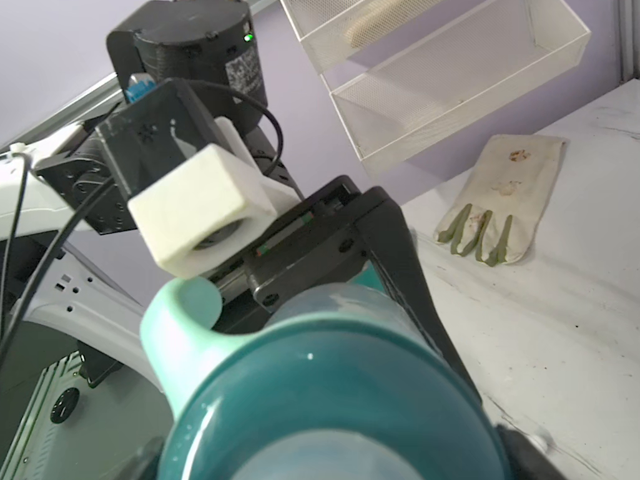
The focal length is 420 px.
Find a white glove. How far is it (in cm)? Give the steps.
Location: (490, 221)
Edge pixels: (467, 179), (544, 210)
Span in pixels = sqrt((544 - 467)^2 + (210 - 179)^2) = 83 px
True span: about 13.1 cm
Depth = focal length * true span / span in pixels = 420 * 13.1 / 83 = 66.3 cm
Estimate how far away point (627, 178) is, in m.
0.578
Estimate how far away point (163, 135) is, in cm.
11.5
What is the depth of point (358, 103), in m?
0.657
